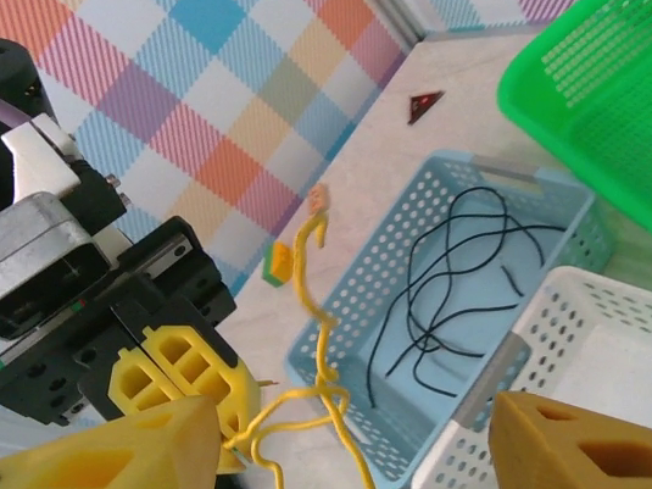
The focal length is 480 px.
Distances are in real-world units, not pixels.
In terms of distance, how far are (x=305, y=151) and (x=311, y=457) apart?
532 millimetres

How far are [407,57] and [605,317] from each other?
0.625m

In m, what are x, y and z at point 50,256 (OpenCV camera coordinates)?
(-0.083, 0.004, 0.147)

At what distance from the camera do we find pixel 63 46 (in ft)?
2.145

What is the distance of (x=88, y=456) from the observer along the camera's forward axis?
73 millimetres

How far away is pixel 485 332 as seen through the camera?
46.1 centimetres

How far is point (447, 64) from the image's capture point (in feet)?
2.478

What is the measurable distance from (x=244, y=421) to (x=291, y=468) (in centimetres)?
39.8

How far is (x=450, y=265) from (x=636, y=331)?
20.5 centimetres

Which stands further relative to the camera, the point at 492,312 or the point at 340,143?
the point at 340,143

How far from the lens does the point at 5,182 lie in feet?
0.697

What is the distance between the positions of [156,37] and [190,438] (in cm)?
74.6

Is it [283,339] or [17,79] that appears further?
[283,339]

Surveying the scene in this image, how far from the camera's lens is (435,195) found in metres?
0.550

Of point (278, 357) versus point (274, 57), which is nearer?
point (278, 357)

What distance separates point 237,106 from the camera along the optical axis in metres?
0.791

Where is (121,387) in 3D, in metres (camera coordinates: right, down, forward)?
(-0.078, 0.055, 0.186)

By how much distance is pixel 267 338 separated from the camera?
702 mm

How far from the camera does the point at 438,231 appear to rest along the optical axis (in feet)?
1.842

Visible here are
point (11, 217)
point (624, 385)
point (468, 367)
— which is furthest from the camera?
point (468, 367)

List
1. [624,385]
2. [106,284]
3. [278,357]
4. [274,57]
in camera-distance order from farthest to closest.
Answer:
[274,57], [278,357], [624,385], [106,284]

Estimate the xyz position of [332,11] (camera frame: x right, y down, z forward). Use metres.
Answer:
(0.011, -0.405, 0.826)

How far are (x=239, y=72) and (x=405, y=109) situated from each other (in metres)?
0.275
